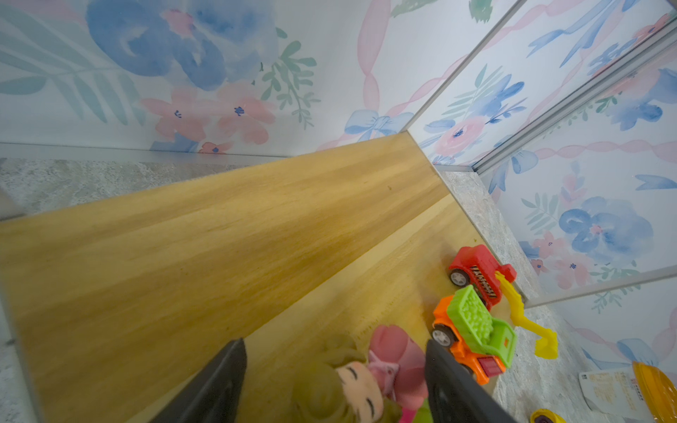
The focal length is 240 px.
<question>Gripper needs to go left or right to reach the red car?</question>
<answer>right</answer>
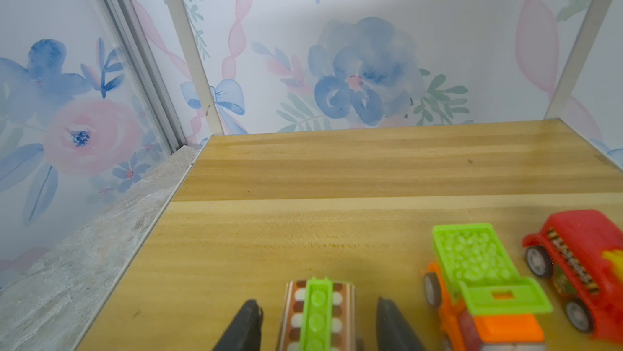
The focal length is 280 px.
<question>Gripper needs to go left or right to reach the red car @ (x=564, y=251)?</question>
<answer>right</answer>
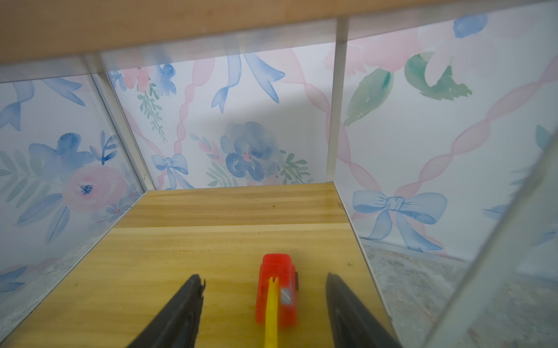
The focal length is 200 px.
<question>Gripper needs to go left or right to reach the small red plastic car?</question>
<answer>right</answer>
